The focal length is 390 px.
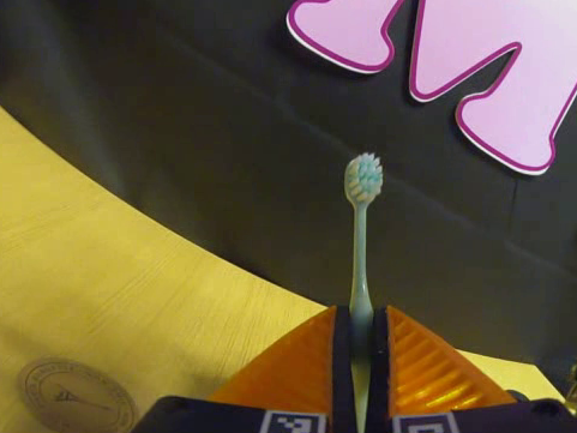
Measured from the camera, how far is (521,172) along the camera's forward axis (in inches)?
15.47

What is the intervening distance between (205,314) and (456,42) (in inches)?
17.52

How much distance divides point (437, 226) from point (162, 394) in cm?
37.3

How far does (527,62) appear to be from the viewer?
1.074 feet

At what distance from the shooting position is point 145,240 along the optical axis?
1.653 ft

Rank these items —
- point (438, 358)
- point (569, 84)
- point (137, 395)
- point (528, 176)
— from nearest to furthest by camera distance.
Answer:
point (438, 358) → point (137, 395) → point (569, 84) → point (528, 176)

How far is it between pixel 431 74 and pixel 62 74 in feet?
1.563

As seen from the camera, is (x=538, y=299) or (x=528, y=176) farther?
(x=538, y=299)

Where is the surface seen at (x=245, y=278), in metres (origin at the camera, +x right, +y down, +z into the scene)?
(-0.064, 0.103, 0.548)

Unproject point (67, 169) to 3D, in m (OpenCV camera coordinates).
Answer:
(-0.341, -0.060, 0.516)

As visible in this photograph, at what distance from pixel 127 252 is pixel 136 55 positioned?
269mm

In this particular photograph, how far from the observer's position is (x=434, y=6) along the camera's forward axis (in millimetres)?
316

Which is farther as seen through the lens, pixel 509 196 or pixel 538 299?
pixel 538 299

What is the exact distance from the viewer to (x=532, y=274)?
0.471m

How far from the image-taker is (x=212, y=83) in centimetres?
40.0

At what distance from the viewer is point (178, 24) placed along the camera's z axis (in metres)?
0.367

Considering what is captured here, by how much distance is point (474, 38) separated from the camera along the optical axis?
325mm
